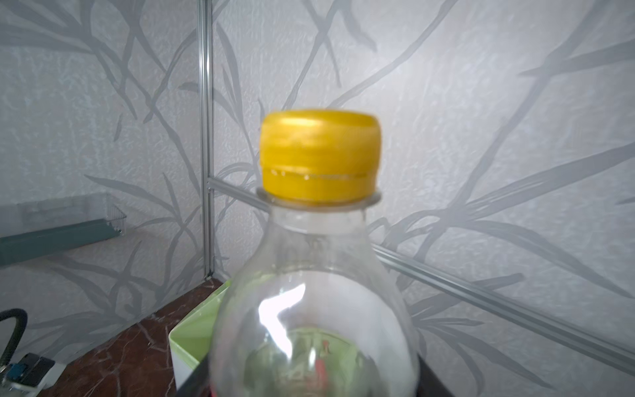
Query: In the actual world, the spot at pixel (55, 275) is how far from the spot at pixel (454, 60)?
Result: 1035 mm
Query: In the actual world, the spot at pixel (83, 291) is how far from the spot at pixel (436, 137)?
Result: 996 mm
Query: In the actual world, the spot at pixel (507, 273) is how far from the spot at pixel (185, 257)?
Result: 996 mm
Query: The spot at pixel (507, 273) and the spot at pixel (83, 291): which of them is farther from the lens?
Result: The spot at pixel (83, 291)
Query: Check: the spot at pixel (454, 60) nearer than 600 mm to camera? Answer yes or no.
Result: Yes
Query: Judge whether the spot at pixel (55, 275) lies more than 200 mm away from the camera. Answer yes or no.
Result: Yes
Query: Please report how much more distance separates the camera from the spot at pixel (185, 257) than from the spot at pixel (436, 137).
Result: 428 mm
